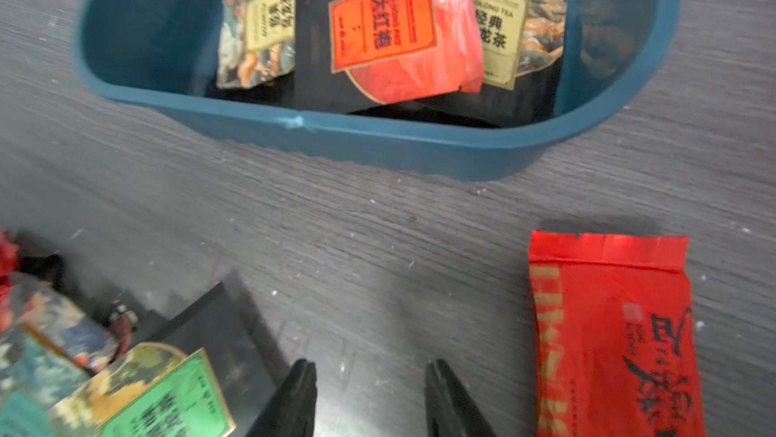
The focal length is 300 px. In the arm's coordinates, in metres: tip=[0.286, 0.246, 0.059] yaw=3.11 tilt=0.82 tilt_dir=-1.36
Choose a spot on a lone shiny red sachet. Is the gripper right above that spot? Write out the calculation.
Lone shiny red sachet: at (613, 350)
Going straight down, the gripper lands at: (404, 353)
Offset right in the image: about 0.079 m
Offset up in the image: about 0.005 m
Image right, in the arm's axes = (cos(yaw), sin(yaw)) = (cos(3.11), sin(3.11)) = (-1.000, 0.032)
Image up, in the arm's axes = (-sin(yaw), cos(yaw)) = (-0.032, -1.000)
Move = offset right * image right + offset up * image up = 0.079 * (-1.000, 0.032) + 0.005 * (-0.032, -1.000) = (-0.079, -0.002) m
Goal = tip + move = (0.286, 0.246) + (-0.079, -0.002) = (0.207, 0.244) m
Distance to move = sqrt((-0.079)^2 + (-0.002)^2) = 0.079 m
Lined up (within 0.02 m)? 0.079 >= 0.02, so no
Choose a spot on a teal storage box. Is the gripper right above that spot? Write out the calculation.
Teal storage box: at (147, 23)
Going straight down, the gripper lands at: (404, 353)
Offset right in the image: about -0.134 m
Offset up in the image: about 0.159 m
Image right, in the arm's axes = (cos(yaw), sin(yaw)) = (cos(3.11), sin(3.11)) = (-1.000, 0.032)
Image up, in the arm's axes = (-sin(yaw), cos(yaw)) = (-0.032, -1.000)
Move = offset right * image right + offset up * image up = -0.134 * (-1.000, 0.032) + 0.159 * (-0.032, -1.000) = (0.129, -0.163) m
Goal = tip + move = (0.286, 0.246) + (0.129, -0.163) = (0.415, 0.083) m
Distance to move = sqrt(0.129^2 + (-0.163)^2) = 0.208 m
Lined up (within 0.02 m)? 0.208 >= 0.02, so no
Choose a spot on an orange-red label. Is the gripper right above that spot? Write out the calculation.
Orange-red label: at (384, 27)
Going straight down, the gripper lands at: (404, 353)
Offset right in the image: about 0.002 m
Offset up in the image: about 0.124 m
Image right, in the arm's axes = (cos(yaw), sin(yaw)) = (cos(3.11), sin(3.11)) = (-1.000, 0.032)
Image up, in the arm's axes = (-sin(yaw), cos(yaw)) = (-0.032, -1.000)
Move = offset right * image right + offset up * image up = 0.002 * (-1.000, 0.032) + 0.124 * (-0.032, -1.000) = (-0.006, -0.124) m
Goal = tip + move = (0.286, 0.246) + (-0.006, -0.124) = (0.280, 0.122) m
Distance to move = sqrt((-0.006)^2 + (-0.124)^2) = 0.124 m
Lined up (within 0.02 m)? 0.124 >= 0.02, so no
